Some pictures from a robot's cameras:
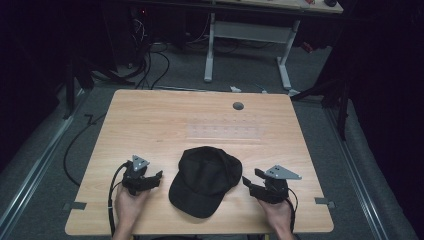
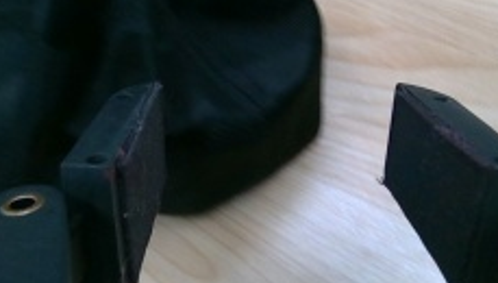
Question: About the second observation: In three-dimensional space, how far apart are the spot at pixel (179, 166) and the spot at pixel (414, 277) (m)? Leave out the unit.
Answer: 0.081

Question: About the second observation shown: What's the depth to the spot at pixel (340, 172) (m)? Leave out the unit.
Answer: 0.174

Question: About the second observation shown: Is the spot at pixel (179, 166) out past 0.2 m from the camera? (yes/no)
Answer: no

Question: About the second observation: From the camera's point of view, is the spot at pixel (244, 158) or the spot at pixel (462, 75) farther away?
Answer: spot at pixel (462, 75)

